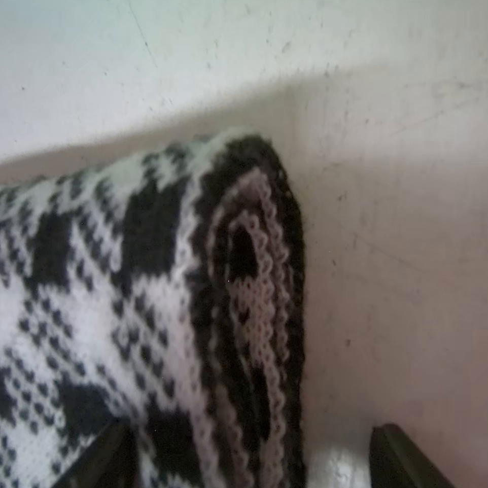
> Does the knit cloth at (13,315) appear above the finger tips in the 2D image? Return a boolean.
True.
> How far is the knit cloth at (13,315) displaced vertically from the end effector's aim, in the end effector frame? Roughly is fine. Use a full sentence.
To line the gripper up with the knit cloth at (13,315) in its own frame, it must move 1 inch up.
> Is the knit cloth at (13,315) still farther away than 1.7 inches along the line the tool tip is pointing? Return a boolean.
False
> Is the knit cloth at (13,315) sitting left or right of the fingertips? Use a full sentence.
In the photo, the knit cloth at (13,315) is found to the left of the gripper.
